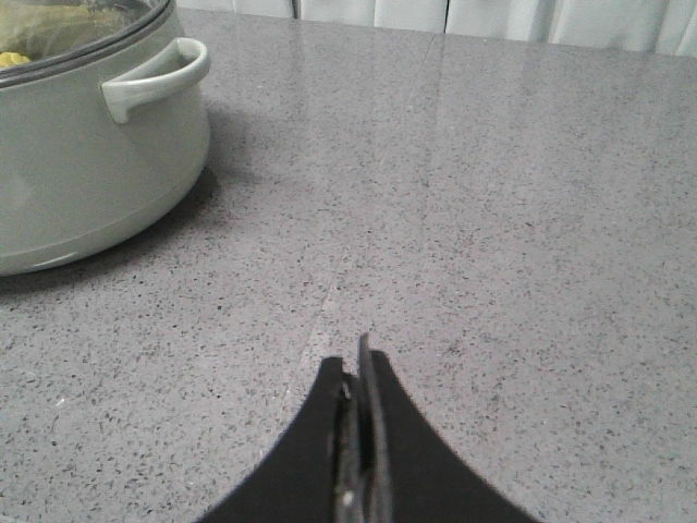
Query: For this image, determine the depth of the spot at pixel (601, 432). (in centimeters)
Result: I'd estimate 27.2 cm.
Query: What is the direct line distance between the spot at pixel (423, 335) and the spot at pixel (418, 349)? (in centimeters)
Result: The distance is about 1.1 cm.
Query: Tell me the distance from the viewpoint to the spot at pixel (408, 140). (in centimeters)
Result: The depth is 48.5 cm.
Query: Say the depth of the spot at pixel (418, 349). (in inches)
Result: 12.2 in.
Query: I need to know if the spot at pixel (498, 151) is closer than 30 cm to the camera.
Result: nope
